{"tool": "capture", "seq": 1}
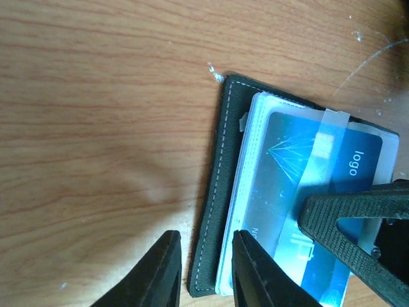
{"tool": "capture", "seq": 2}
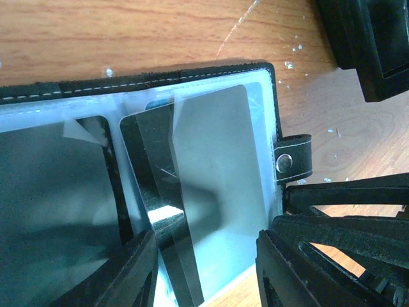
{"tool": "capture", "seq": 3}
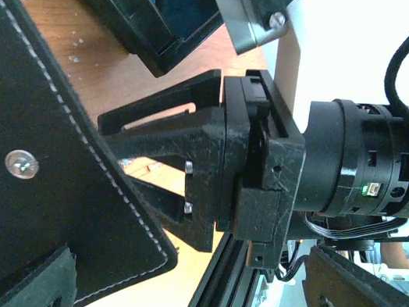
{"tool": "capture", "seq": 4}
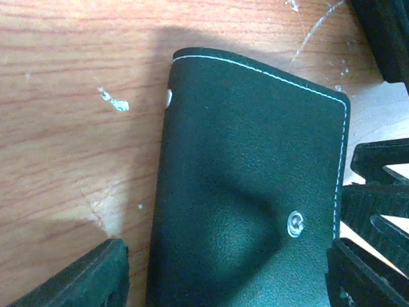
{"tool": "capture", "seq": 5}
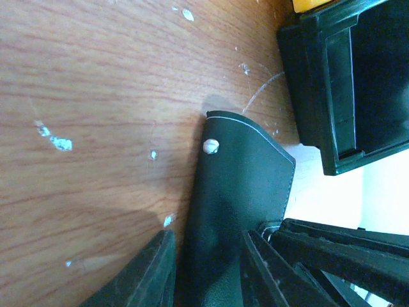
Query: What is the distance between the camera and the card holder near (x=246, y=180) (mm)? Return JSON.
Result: {"answer_mm": 109}
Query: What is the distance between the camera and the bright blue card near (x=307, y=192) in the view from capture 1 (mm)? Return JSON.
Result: {"answer_mm": 117}
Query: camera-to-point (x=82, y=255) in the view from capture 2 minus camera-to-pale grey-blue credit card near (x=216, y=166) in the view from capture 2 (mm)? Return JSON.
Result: {"answer_mm": -23}
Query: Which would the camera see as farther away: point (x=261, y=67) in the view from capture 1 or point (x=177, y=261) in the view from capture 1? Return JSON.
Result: {"answer": "point (x=261, y=67) in the view from capture 1"}
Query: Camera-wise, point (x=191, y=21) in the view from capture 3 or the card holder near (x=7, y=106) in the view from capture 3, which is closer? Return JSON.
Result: {"answer": "card holder near (x=7, y=106) in the view from capture 3"}
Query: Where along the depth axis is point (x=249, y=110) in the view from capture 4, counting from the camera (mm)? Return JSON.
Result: {"answer_mm": 105}
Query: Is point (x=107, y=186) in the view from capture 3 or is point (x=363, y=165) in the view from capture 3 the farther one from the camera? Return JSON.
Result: {"answer": "point (x=363, y=165) in the view from capture 3"}
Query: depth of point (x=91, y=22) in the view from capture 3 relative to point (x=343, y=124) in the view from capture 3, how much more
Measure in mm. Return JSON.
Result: {"answer_mm": 58}
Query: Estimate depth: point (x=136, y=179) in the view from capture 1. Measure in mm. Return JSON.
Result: {"answer_mm": 101}
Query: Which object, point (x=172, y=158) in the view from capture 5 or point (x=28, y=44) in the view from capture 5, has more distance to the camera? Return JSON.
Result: {"answer": "point (x=172, y=158) in the view from capture 5"}
